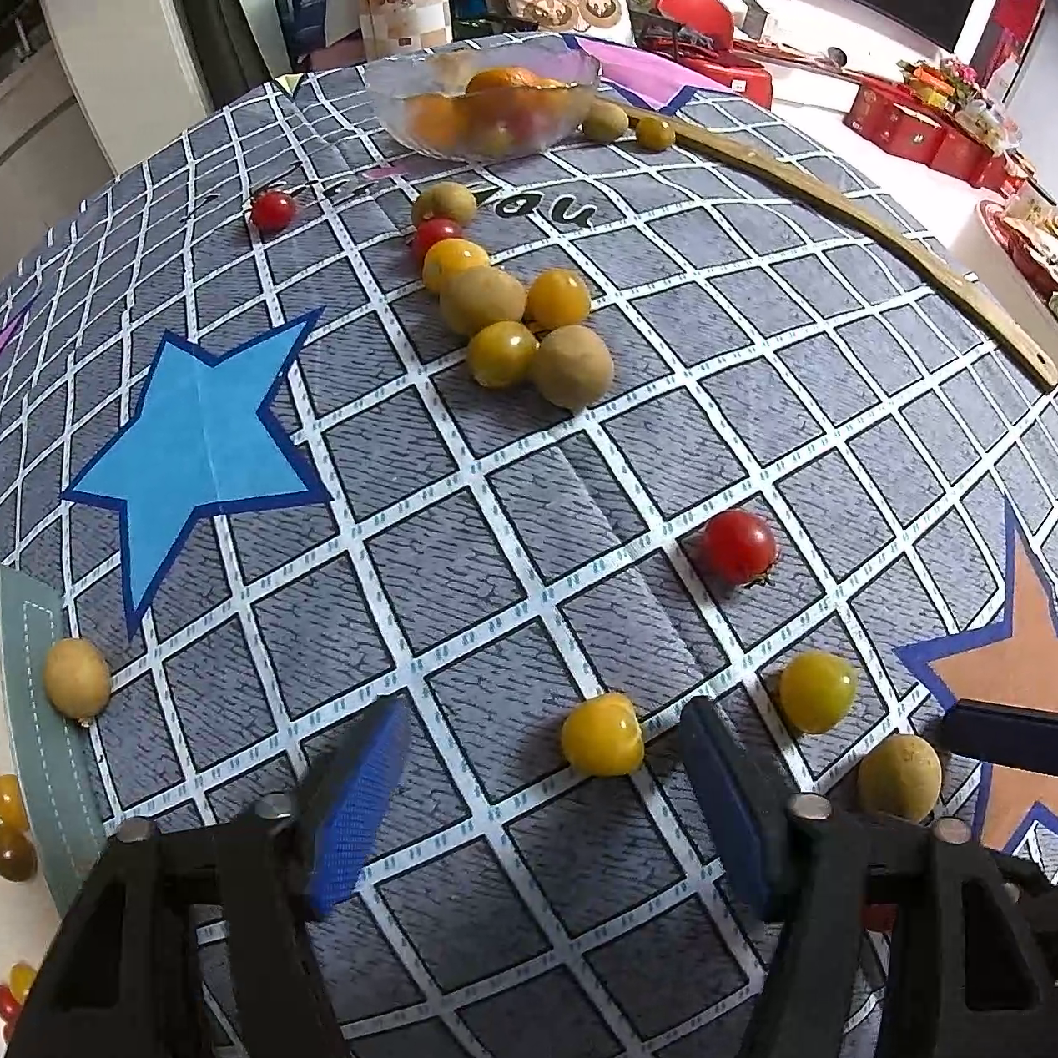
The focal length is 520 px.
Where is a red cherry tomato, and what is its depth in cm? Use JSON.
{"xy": [738, 540], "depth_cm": 12.7}
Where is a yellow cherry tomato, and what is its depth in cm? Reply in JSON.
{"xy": [600, 736], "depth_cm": 11.0}
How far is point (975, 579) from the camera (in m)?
0.140
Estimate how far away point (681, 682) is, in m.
0.129
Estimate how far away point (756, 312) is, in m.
0.171
